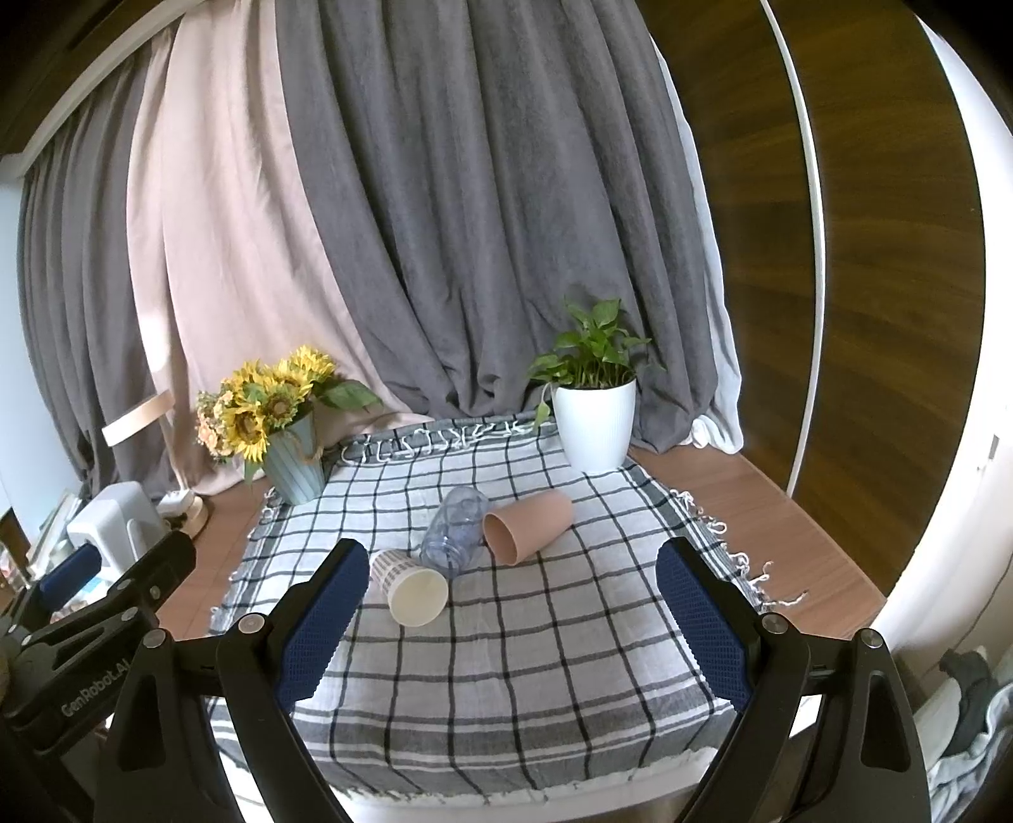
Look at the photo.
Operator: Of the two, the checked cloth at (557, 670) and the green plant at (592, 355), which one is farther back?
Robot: The green plant
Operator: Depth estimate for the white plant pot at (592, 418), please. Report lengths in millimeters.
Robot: Roughly 594 millimeters
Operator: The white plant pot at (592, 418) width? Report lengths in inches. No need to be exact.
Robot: Roughly 5 inches
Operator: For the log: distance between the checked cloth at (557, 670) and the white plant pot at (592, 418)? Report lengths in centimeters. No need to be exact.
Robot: Roughly 37 centimeters
